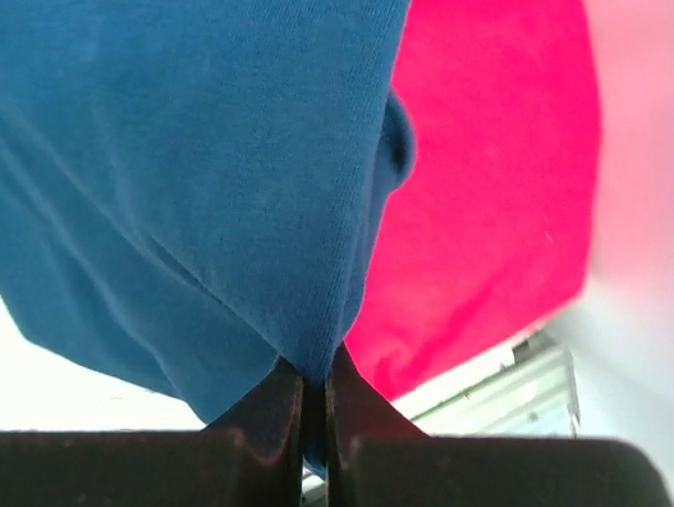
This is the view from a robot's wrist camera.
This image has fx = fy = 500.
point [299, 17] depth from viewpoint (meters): 0.126
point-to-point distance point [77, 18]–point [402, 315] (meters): 0.210
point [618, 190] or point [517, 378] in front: point [618, 190]
